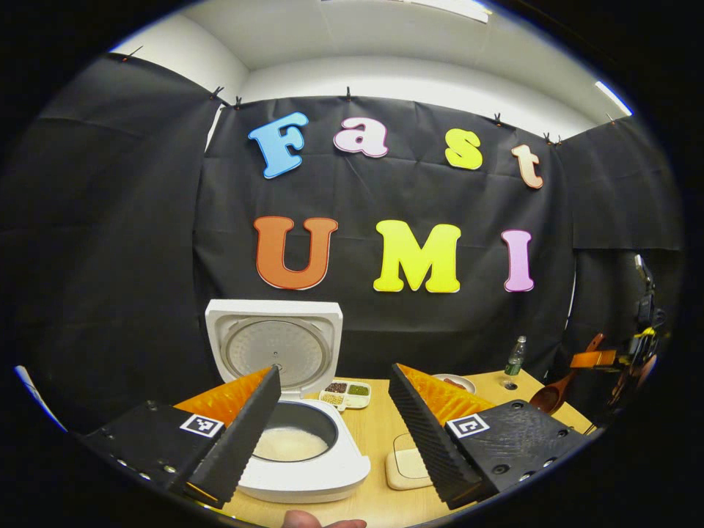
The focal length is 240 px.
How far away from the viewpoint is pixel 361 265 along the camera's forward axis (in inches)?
32.60

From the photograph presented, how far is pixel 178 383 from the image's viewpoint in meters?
0.599

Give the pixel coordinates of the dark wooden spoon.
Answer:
(554, 394)

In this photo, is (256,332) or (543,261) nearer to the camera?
(256,332)

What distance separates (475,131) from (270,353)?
118.0 centimetres

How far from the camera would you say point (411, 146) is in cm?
80.6

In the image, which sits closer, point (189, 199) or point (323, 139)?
point (189, 199)

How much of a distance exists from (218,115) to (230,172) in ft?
1.329

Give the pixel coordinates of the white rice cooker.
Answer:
(309, 469)

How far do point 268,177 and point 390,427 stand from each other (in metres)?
1.005

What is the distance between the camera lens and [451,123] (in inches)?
30.82

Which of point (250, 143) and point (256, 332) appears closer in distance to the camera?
point (256, 332)

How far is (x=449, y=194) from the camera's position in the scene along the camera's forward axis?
0.811m

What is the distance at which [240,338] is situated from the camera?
0.331 m

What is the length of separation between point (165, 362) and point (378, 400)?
0.752 meters

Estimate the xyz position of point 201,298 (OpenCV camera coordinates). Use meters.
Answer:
(-0.598, 0.156, 0.784)

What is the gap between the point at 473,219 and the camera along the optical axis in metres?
0.812

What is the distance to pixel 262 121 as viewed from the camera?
0.779m

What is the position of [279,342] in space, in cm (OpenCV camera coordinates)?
(-11.9, 14.9, 35.6)

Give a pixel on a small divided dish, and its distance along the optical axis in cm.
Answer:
(345, 394), 60.2 cm
